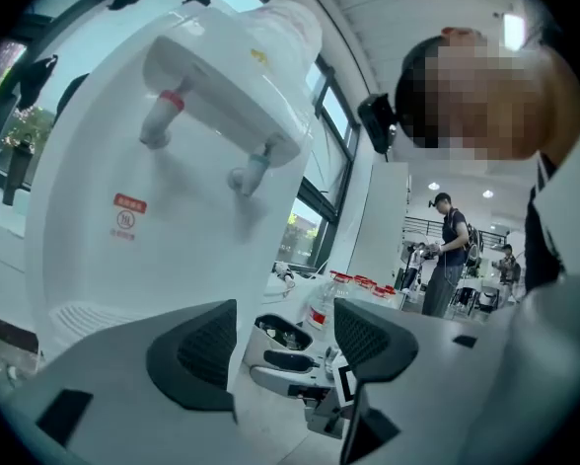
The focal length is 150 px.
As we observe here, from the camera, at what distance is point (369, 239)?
4.674ft

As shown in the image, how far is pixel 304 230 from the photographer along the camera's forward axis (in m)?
1.423

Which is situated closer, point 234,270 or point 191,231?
point 191,231

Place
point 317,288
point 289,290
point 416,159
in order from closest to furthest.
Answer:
1. point 289,290
2. point 317,288
3. point 416,159

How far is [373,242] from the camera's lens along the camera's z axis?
1392 mm

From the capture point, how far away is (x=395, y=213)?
4.339 ft

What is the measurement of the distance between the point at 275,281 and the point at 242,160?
69.2cm

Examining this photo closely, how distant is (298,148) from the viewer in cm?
21.4

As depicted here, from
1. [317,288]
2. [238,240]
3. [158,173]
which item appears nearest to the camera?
[158,173]

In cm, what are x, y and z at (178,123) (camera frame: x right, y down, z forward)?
(-12.3, -12.0, 11.7)

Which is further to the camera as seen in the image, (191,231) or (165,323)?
(191,231)

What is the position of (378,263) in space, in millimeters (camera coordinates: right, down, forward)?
(852, 297, 1312)

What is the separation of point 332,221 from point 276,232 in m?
1.576

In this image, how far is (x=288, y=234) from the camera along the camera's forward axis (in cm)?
125.5

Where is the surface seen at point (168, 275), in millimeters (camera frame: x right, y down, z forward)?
(-141, 51, 140)

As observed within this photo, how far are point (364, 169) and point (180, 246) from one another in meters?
1.986

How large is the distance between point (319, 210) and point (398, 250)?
866mm

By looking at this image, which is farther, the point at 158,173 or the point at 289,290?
the point at 289,290

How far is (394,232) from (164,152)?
1.642 meters

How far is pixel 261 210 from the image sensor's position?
8.56 inches

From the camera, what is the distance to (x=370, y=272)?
1332mm

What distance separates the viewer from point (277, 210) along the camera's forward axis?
8.94 inches

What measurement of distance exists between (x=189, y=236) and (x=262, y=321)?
65.9 cm
